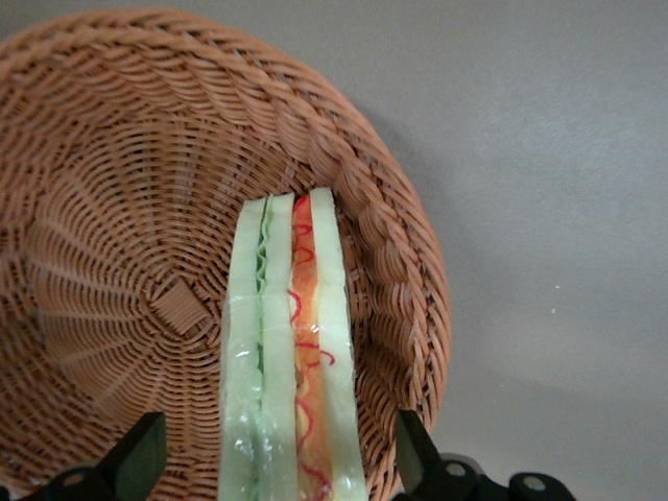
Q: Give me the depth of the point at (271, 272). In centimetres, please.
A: Looks like 16.3 centimetres.
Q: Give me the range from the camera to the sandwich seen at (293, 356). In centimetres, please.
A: That's 14.4 centimetres.
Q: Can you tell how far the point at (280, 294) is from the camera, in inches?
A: About 6.2 inches.
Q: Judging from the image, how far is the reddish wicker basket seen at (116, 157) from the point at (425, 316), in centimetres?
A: approx 18.1 centimetres
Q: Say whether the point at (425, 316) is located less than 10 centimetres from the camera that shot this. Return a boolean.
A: false
